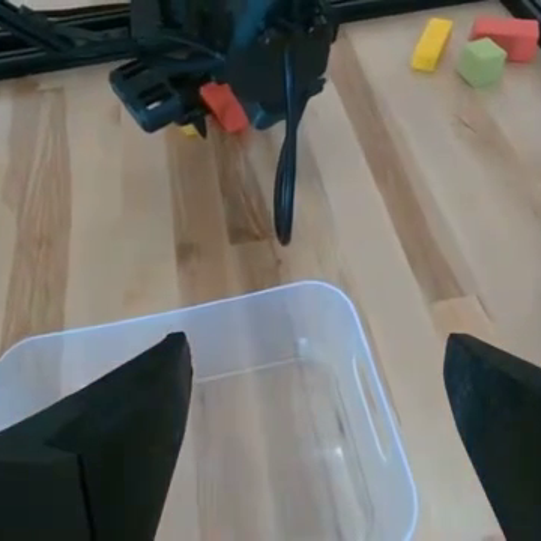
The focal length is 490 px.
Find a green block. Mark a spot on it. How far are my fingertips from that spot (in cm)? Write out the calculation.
Where the fingertips would meet: pixel (322, 357), depth ≈ 10.9 cm
Green block: pixel (481, 65), depth ≈ 46.9 cm
Ahead = object depth - fingertip depth = 46.9 - 10.9 = 36.0 cm
Right of the fingertips ≈ 18.9 cm
Down from the fingertips ≈ -22.2 cm
Total distance = √(ahead² + right² + down²) = √(36.0² + 18.9² + (-22.2)²) = 46.3 cm
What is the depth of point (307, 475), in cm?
29.1
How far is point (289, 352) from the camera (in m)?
0.34
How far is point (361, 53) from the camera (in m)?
0.53
